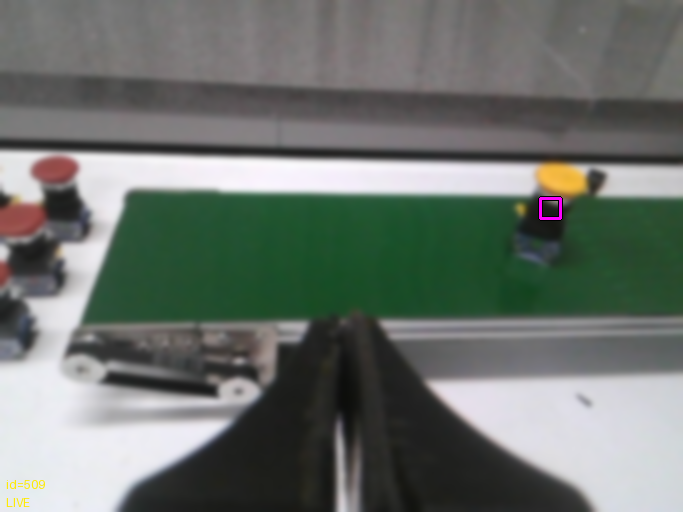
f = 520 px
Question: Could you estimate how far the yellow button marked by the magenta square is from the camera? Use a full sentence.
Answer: The yellow button marked by the magenta square lies at roughly 40.8 cm from the camera.

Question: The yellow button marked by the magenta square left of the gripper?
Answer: no

